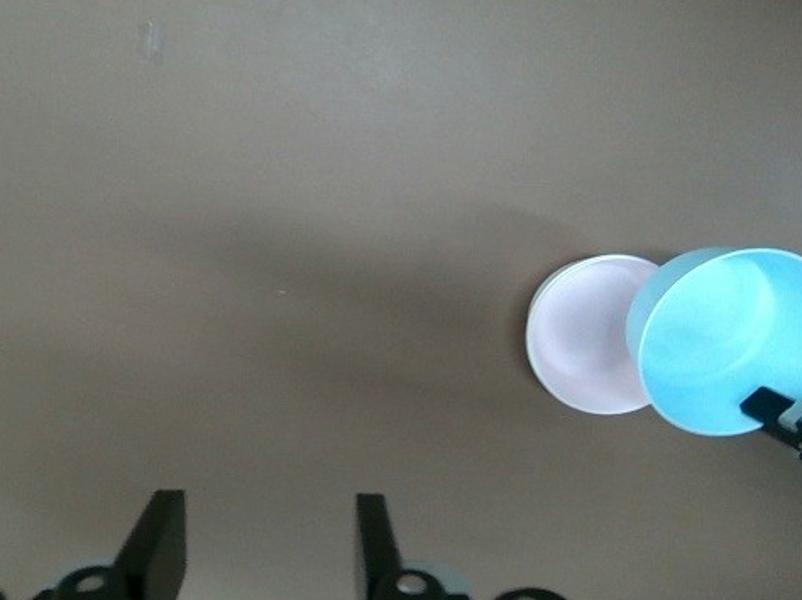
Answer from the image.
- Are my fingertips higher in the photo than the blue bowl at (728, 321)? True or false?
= False
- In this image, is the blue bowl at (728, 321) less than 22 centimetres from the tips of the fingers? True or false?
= False
